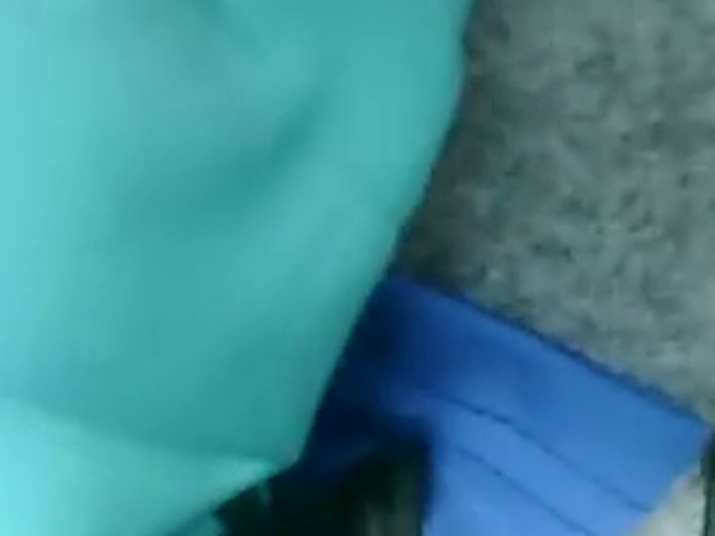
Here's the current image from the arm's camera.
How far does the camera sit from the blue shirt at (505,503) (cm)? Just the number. 12
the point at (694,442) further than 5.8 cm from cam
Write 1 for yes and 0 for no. 1
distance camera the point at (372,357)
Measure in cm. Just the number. 11
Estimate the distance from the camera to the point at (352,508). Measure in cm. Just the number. 11
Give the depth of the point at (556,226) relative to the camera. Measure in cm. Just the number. 10
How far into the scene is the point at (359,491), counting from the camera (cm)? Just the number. 11
